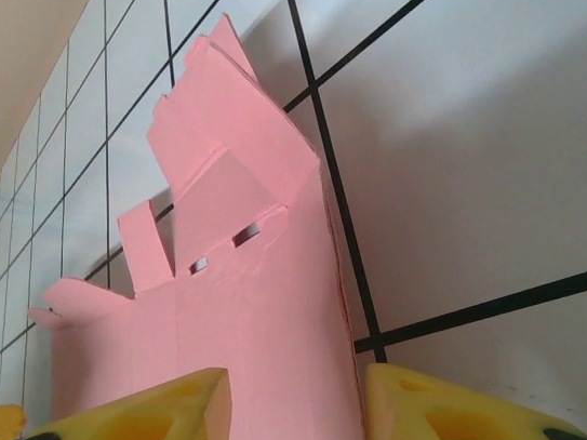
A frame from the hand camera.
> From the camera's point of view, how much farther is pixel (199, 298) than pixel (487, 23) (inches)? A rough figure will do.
3
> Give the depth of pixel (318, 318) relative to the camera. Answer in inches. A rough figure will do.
6
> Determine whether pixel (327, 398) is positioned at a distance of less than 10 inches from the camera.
Yes
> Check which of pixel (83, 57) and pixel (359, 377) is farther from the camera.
pixel (83, 57)
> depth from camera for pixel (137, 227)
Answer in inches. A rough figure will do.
10
